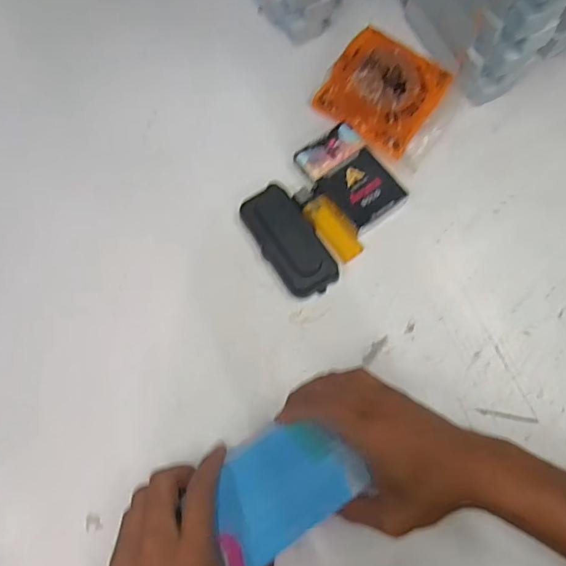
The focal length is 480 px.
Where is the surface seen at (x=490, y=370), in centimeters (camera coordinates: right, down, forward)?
(18.1, 7.6, 40.7)

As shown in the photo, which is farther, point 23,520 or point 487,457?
point 23,520

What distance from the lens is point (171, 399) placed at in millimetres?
411

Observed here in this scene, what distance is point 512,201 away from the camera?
0.45m

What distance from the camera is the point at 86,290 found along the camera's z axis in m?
0.45

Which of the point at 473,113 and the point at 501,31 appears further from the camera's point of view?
the point at 473,113

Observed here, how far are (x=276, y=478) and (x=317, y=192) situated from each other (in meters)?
0.25

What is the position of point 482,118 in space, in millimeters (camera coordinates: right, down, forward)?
(196, -161, 471)

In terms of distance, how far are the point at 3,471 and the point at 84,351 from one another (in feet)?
0.37

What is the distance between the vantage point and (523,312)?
41.8cm

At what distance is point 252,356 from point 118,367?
11.8 centimetres

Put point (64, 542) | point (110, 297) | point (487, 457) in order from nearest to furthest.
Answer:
point (487, 457)
point (64, 542)
point (110, 297)

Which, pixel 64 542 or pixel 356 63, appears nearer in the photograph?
pixel 64 542

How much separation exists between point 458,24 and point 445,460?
37.9cm

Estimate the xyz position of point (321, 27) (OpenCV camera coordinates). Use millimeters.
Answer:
(39, -257, 496)

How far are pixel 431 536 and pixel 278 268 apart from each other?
254 millimetres

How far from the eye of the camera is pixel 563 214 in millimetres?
446

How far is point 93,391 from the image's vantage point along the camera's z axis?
417 millimetres

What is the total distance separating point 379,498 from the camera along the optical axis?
1.042 feet

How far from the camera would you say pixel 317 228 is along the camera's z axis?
1.455 feet

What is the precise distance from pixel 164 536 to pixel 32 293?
0.846 ft

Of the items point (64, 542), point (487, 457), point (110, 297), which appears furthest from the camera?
point (110, 297)

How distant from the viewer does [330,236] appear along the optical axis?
0.44m
